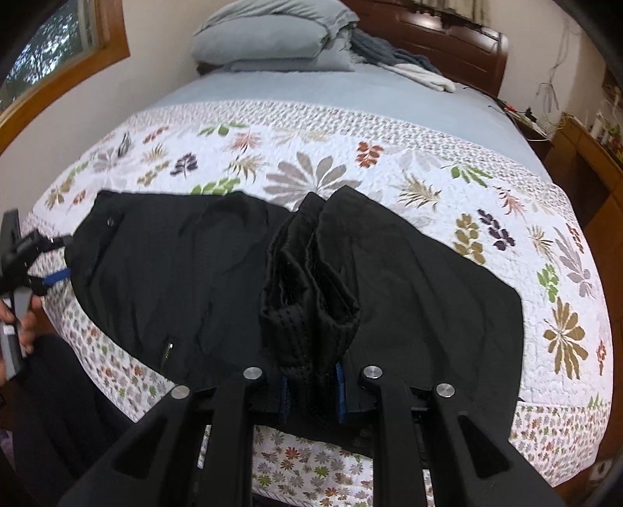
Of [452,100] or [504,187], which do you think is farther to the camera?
[452,100]

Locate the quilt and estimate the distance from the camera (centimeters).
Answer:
[311, 155], 44.1 centimeters

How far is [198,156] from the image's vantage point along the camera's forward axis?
43.6 centimetres

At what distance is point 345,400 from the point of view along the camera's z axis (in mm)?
69

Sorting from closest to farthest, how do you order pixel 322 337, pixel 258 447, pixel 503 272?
pixel 322 337 < pixel 258 447 < pixel 503 272

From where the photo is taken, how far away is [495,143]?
529 mm

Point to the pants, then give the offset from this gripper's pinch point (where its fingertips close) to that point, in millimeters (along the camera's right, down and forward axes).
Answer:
(175,273), offset (-159, -27, 116)

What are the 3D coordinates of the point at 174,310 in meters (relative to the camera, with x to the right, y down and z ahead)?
(-0.146, 0.049, 0.222)

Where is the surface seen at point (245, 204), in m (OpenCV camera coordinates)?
(-0.087, -0.079, 0.300)

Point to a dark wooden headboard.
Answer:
(447, 39)

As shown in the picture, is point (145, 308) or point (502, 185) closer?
point (145, 308)

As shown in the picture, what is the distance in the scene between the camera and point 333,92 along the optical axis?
0.660 metres

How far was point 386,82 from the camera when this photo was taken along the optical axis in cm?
77.5

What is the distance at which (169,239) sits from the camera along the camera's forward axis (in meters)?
0.264

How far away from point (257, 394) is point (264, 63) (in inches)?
49.31

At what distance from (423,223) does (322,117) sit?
415mm

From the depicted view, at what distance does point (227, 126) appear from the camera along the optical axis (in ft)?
1.697

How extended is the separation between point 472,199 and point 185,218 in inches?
18.50

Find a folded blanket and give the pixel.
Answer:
(409, 66)

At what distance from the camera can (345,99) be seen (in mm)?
623

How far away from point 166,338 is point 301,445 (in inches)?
6.62
